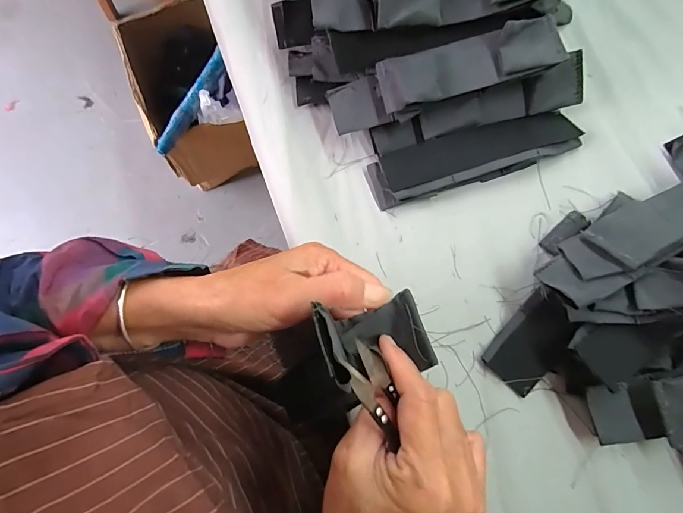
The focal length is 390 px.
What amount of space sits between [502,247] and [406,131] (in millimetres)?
136

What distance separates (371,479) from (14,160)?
1.803m

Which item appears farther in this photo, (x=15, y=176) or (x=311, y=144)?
(x=15, y=176)

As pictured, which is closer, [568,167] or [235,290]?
[235,290]

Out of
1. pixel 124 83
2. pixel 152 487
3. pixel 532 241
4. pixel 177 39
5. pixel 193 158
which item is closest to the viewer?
pixel 152 487

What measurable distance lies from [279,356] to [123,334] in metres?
0.188

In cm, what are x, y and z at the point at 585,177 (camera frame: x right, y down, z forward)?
(22.6, -7.4, 36.2)

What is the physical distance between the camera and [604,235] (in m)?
0.301

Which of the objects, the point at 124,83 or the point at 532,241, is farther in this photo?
the point at 124,83

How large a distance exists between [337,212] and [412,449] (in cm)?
22.2

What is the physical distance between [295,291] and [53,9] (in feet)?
5.564

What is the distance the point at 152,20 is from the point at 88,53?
0.361m

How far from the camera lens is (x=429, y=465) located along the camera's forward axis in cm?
17.6

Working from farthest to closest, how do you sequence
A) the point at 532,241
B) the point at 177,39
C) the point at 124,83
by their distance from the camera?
the point at 124,83
the point at 177,39
the point at 532,241

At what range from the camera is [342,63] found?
13.54 inches

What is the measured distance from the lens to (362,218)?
357 millimetres

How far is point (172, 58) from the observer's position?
1136 mm

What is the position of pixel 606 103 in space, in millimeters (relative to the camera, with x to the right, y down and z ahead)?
(263, -151, 387)

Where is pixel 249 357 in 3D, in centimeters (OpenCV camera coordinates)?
(-9.2, 10.2, 39.1)

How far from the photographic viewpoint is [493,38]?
330 millimetres

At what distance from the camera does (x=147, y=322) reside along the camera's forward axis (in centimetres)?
23.9

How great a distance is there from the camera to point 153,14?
3.447 ft

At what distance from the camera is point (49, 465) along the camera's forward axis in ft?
0.550
